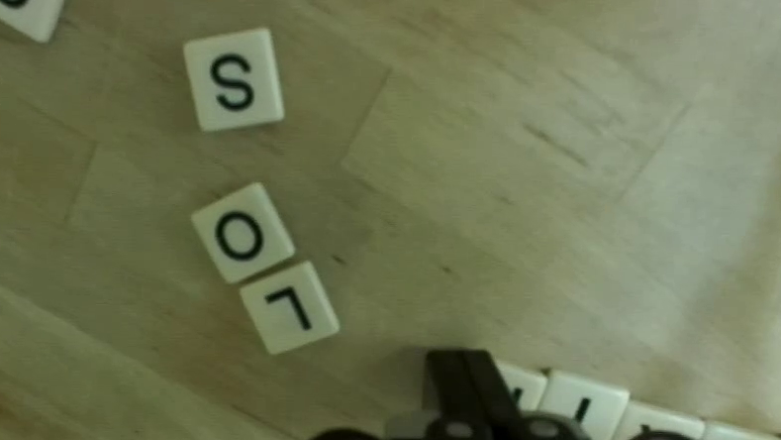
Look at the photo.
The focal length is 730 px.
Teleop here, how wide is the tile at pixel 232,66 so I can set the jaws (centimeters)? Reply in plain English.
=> The tile at pixel 232,66 is roughly 1.9 cm across.
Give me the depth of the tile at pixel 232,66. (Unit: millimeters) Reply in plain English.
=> The z-distance from the camera to the tile at pixel 232,66 is 153 mm.
